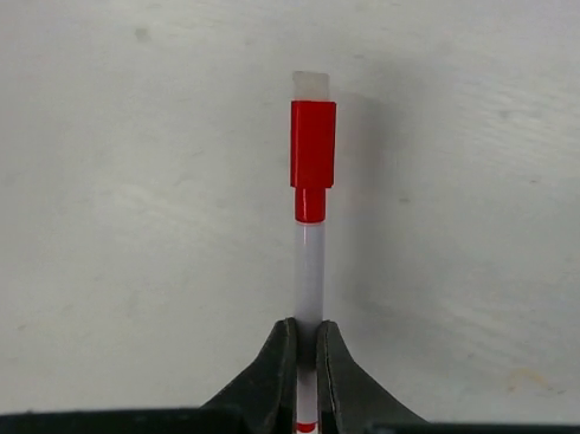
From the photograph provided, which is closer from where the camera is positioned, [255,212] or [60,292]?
[255,212]

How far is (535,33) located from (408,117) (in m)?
0.04

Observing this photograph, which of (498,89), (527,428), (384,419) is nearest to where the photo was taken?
(527,428)

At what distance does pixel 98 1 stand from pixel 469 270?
154 millimetres

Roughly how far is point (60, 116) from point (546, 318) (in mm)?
187

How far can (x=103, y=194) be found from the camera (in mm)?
178

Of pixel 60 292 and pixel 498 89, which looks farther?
pixel 60 292

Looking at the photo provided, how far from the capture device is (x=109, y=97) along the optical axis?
16.9cm

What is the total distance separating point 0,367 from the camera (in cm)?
20.8

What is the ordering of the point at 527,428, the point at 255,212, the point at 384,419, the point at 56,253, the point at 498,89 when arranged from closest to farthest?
1. the point at 527,428
2. the point at 384,419
3. the point at 498,89
4. the point at 255,212
5. the point at 56,253

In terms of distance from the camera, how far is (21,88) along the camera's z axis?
0.17 m

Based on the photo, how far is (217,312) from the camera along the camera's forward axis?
18.0 centimetres

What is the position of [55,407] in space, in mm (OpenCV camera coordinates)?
(-106, 86, 208)

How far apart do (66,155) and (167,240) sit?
1.91 inches

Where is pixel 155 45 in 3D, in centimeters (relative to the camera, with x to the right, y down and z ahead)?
(-4.5, -5.7, 16.1)

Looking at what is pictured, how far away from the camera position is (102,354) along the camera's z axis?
0.20 metres

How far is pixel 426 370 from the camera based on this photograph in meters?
0.17

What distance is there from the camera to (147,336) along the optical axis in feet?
0.62

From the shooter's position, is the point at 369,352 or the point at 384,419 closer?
the point at 384,419

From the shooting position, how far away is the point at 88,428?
0.03 meters

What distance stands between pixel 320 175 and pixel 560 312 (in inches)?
3.90

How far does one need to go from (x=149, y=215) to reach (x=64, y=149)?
40mm

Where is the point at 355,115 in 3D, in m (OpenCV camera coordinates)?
(0.021, -0.033, 0.153)
